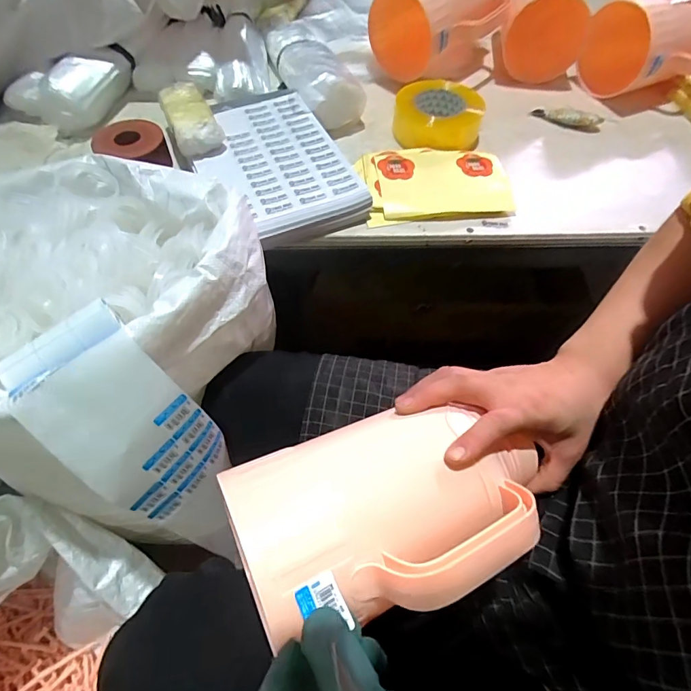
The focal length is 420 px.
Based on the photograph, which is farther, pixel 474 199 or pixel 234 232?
pixel 474 199

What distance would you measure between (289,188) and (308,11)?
1.825ft

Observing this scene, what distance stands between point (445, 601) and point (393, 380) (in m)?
0.27

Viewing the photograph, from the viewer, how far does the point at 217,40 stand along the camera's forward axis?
2.602 feet

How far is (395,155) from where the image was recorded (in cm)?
65.1

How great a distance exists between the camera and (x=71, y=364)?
34.6 cm

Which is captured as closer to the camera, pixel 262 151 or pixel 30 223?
pixel 30 223

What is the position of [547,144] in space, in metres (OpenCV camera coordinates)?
(0.327, -0.327, 0.704)

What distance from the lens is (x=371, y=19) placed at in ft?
2.37

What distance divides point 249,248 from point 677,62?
30.95 inches

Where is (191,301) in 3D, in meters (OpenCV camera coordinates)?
(-0.145, -0.041, 0.390)

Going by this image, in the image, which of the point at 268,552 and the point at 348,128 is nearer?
the point at 268,552

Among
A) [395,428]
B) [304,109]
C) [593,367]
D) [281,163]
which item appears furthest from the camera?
[304,109]

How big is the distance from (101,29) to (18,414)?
68.4 centimetres

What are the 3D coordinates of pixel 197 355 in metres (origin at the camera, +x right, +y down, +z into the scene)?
(-0.153, 0.010, 0.429)

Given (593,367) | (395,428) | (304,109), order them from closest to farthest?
(395,428) → (593,367) → (304,109)

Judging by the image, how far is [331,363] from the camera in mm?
500

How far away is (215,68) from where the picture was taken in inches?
28.89

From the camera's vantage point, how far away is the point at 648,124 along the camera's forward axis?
0.74 m

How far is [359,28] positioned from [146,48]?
15.56 inches

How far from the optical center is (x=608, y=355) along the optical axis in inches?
14.48

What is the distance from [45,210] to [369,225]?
0.40 m

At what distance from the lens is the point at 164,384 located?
367 mm
